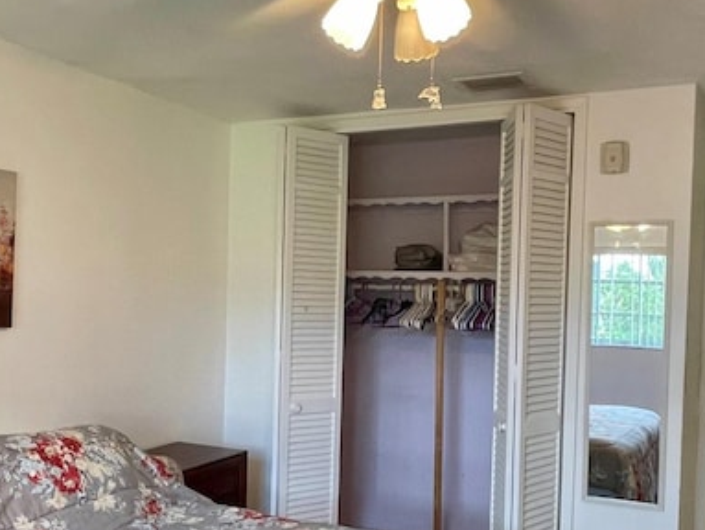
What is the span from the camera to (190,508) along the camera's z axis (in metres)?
2.70

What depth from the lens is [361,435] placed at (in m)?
4.47

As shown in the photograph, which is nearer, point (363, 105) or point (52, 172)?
point (52, 172)

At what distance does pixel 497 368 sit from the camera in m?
3.34

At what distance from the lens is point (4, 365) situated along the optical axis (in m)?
2.76

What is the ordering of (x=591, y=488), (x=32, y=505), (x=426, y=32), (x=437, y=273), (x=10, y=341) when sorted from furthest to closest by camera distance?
(x=437, y=273)
(x=591, y=488)
(x=10, y=341)
(x=32, y=505)
(x=426, y=32)

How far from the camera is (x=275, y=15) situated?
2.46 m

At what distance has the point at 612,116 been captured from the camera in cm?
337

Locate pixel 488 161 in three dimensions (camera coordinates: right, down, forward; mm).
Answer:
(731, -554, 4232)

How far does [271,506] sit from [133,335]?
107cm

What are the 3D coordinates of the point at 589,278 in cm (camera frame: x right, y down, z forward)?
(102, 6, 337)

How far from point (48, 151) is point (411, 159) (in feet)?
6.75

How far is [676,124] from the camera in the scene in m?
3.25

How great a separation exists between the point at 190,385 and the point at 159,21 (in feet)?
6.18

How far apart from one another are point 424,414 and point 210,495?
1.46 meters

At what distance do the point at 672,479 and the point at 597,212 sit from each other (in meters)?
1.17

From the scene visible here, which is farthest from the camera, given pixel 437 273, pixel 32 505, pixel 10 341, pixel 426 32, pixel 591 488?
pixel 437 273

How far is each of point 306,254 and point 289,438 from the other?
2.94 ft

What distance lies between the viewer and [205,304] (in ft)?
12.9

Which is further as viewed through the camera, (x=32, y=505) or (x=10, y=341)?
(x=10, y=341)

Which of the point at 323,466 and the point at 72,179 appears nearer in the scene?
the point at 72,179

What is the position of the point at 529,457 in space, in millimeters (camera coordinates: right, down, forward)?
(751, 820, 3250)

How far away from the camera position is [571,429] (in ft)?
11.1
